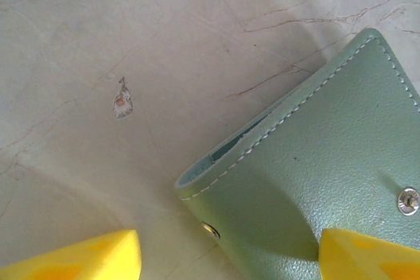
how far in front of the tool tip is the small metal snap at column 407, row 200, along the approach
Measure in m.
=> 0.010 m
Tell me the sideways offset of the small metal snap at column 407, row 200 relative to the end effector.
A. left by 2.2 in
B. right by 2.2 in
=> B
